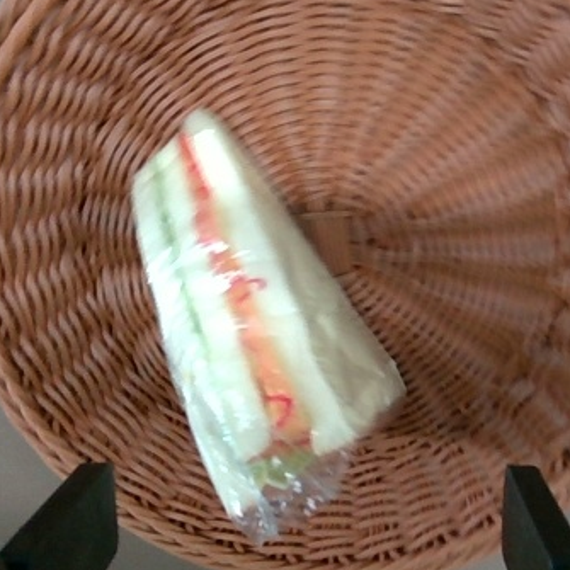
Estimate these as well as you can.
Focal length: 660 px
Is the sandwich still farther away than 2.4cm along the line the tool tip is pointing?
yes
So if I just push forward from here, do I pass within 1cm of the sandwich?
no
